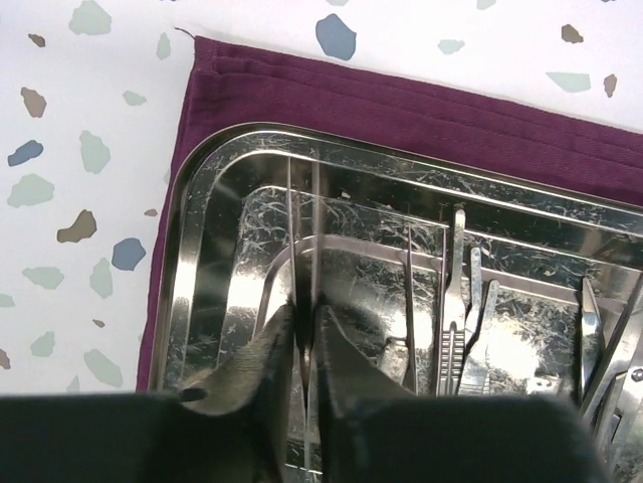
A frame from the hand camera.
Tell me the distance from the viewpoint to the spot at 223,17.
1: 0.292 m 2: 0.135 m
2

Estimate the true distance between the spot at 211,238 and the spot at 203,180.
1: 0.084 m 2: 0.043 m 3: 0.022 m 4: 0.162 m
3

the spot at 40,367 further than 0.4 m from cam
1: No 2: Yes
1

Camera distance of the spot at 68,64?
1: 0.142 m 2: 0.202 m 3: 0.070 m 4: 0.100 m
1

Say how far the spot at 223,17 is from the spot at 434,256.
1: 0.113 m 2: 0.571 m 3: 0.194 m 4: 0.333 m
1

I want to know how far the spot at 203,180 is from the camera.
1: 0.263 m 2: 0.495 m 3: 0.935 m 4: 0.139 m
4

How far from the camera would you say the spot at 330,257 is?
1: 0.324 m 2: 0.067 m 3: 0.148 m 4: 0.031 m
3

